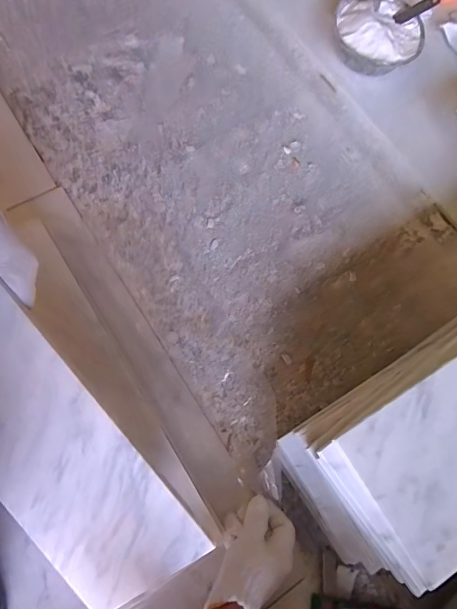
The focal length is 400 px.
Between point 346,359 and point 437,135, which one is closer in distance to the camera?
point 346,359

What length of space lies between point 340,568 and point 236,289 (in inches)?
14.99

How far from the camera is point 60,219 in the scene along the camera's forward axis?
55.4 centimetres

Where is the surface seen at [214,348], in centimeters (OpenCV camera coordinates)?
(-2.1, 6.2, 54.2)

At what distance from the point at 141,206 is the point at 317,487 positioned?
1.464ft

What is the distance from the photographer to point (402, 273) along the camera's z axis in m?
0.629

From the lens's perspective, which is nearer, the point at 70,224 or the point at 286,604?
the point at 286,604

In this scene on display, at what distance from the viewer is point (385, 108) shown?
707mm

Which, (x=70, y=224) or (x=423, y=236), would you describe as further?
(x=423, y=236)

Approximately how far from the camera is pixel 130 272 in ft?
1.824

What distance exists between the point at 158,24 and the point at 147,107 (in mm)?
174

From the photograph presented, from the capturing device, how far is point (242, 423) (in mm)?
516

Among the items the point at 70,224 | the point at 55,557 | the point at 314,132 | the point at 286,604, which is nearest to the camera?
the point at 55,557

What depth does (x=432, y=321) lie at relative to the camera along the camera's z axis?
604 mm

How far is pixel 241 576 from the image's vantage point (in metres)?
0.374

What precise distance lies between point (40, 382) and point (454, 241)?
24.81 inches

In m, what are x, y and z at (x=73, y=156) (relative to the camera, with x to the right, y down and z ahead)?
(-0.236, -0.222, 0.602)

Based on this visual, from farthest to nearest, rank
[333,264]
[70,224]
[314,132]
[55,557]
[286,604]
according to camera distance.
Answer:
[314,132] > [333,264] > [70,224] > [286,604] > [55,557]

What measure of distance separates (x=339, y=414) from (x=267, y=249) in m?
0.268

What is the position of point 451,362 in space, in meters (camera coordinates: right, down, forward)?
(0.229, 0.062, 0.424)

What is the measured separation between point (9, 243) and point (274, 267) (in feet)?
1.195

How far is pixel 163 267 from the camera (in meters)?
0.568

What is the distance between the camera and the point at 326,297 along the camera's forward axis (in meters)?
0.597
